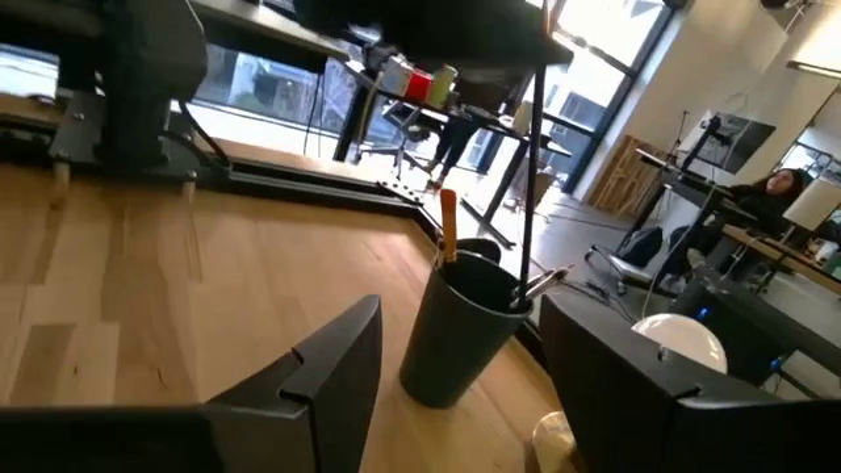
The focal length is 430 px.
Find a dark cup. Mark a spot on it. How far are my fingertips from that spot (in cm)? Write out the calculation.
Where the fingertips would meet: pixel (470, 308), depth ≈ 10.9 cm
Dark cup: pixel (468, 321), depth ≈ 28.8 cm
Ahead = object depth − fingertip depth = 28.8 − 10.9 = 17.9 cm
Right of the fingertips ≈ 1.6 cm
Down from the fingertips ≈ 3.9 cm
Distance = √(ahead² + right² + down²) = √(17.9² + 1.6² + 3.9²) = 18.4 cm
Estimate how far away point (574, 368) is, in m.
0.086
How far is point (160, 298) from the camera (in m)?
0.322
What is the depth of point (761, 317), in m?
2.192
